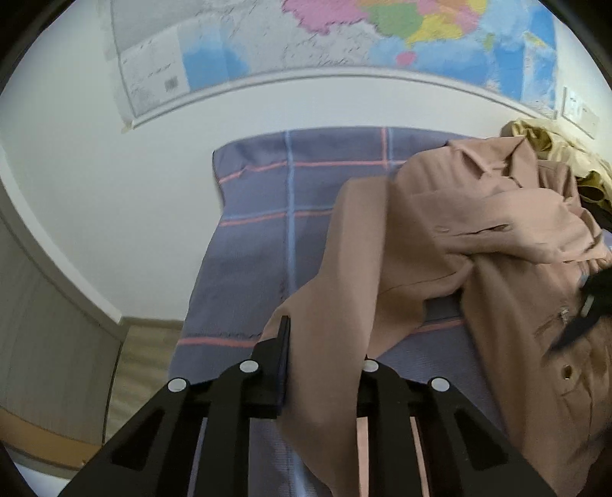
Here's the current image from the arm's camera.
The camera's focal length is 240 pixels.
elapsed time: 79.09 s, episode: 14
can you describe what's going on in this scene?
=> a black two-fingered gripper is holding part of a pinkish-tan garment over a bed with a blue-grey plaid cover. the rest of the garment is spread out to the right, with some shiny yellowish fabric behind it. a colorful map hangs on the white wall at the back.
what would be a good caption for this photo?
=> a gripper lifts the sleeve of a tan garment on a plaid-covered bed.
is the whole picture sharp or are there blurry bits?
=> it's a bit soft overall, and the dark thing at the right edge looks blurred.
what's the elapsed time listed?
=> the elapsed time is 79.09 s.
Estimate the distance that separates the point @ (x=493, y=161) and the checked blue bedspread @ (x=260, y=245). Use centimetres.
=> approximately 39.9 centimetres
